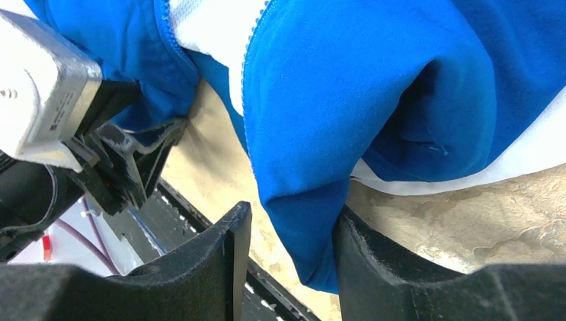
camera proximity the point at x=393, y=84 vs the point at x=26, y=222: the point at x=393, y=84
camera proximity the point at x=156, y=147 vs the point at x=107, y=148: the point at x=107, y=148
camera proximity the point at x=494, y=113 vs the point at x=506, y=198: the point at x=494, y=113
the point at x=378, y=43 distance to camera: 9.1 centimeters
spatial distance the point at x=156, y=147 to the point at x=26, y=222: 9.0 centimeters
